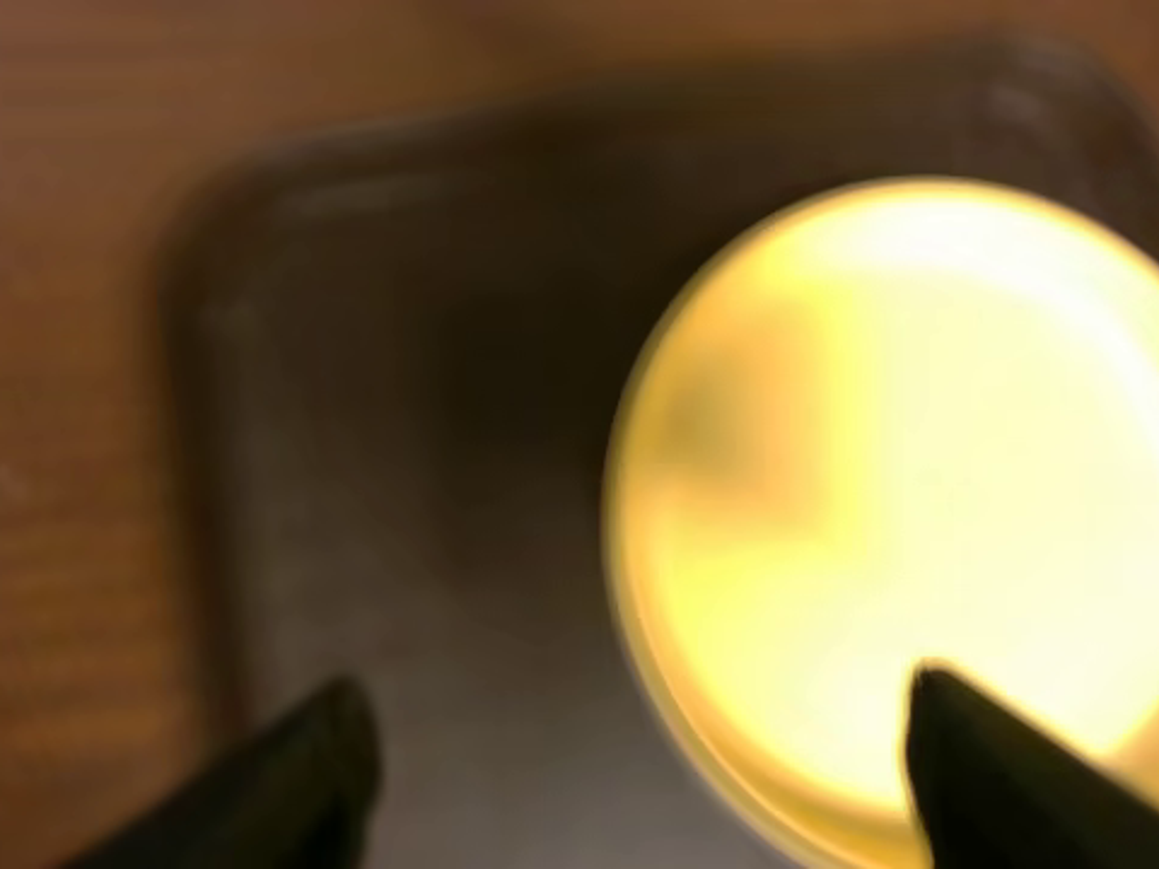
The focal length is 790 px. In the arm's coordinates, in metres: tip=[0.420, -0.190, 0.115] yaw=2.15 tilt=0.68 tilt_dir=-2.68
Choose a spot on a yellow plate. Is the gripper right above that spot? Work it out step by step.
Yellow plate: at (950, 462)
Where the gripper would land: (577, 659)
Error right in the image ≈ 0.105 m
Error up in the image ≈ 0.055 m
Image right, in the arm's axes = (cos(yaw), sin(yaw)) = (cos(2.15), sin(2.15)) = (-0.547, 0.837)
Image up, in the arm's axes = (-sin(yaw), cos(yaw)) = (-0.837, -0.547)
Move = error right * image right + error up * image up = 0.105 * (-0.547, 0.837) + 0.055 * (-0.837, -0.547) = (-0.103, 0.058) m
Target = tip + move = (0.420, -0.190) + (-0.103, 0.058) = (0.317, -0.132) m
Length of the move = sqrt((-0.103)^2 + 0.058^2) = 0.118 m
Lined up (within 0.02 m)? 0.118 >= 0.02, so no
